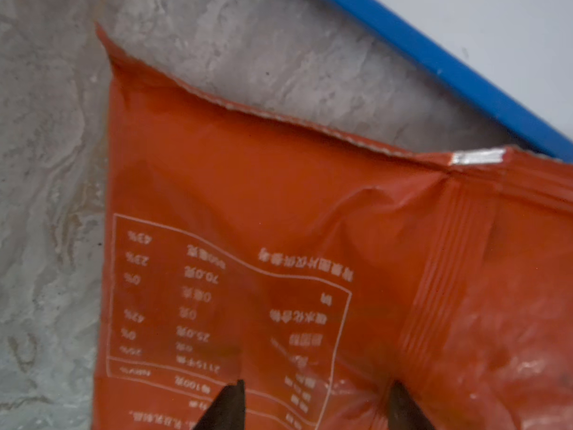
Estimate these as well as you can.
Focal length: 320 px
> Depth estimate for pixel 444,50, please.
about 7.1 centimetres
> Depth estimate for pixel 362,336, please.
about 8.9 centimetres
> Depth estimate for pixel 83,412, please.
about 13.3 centimetres
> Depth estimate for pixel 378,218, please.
about 8.3 centimetres
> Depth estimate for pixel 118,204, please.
about 9.9 centimetres
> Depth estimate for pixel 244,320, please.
about 10.0 centimetres
